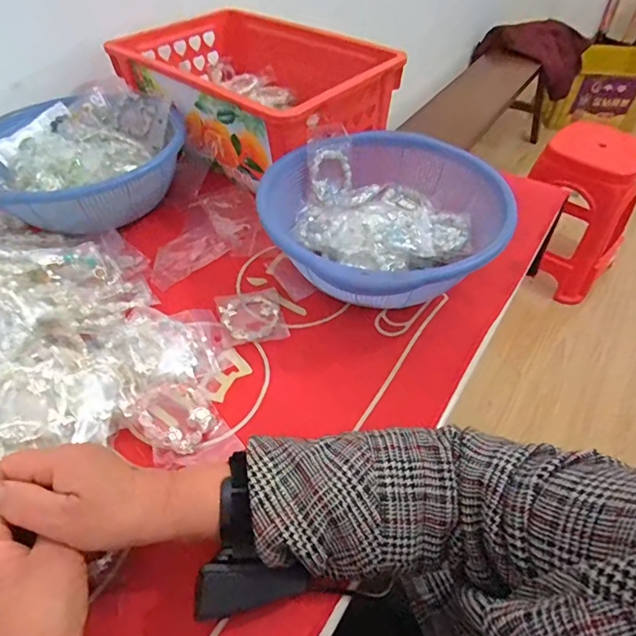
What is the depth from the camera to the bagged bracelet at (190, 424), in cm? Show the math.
Edge pixels: (163, 382), (215, 461)
Actual span parallel to the image plane ≈ 8.2 cm
Span in the image = √((215 - 163)² + (461 - 382)²) = 95 px
Focal length ≈ 450 px
Distance from the camera = focal length · actual span / span in the image = 450 · 8.2 / 95 = 38.8 cm
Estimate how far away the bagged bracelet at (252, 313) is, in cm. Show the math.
Edge pixels: (221, 323), (281, 313)
Actual span parallel to the image plane ≈ 6.6 cm
Span in the image = √((281 - 221)² + (323 - 313)²) = 61 px
Distance from the camera = focal length · actual span / span in the image = 450 · 6.6 / 61 = 48.7 cm
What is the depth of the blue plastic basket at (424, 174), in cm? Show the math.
Edge pixels: (259, 217), (518, 217)
Actual span parallel to the image plane ≈ 28.5 cm
Span in the image = 518 - 259 = 259 px
Distance from the camera = focal length · actual span / span in the image = 450 · 28.5 / 259 = 49.5 cm
